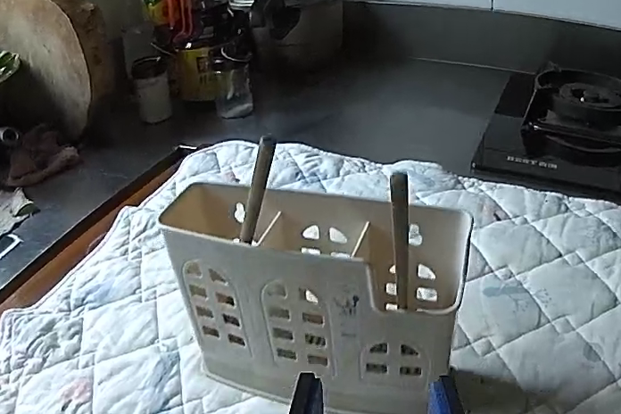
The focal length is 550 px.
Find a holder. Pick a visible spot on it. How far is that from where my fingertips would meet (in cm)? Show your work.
Where the fingertips would meet: pixel (373, 405), depth ≈ 12.9 cm
Holder: pixel (318, 305), depth ≈ 32.7 cm
Ahead = object depth − fingertip depth = 32.7 − 12.9 = 19.8 cm
Right of the fingertips ≈ -3.1 cm
Down from the fingertips ≈ -0.6 cm
Straight-line distance = √(ahead² + right² + down²) = √(19.8² + (-3.1)² + (-0.6)²) = 20.1 cm
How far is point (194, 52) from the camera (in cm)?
85.5
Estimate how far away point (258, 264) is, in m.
0.318
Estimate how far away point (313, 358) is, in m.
0.359
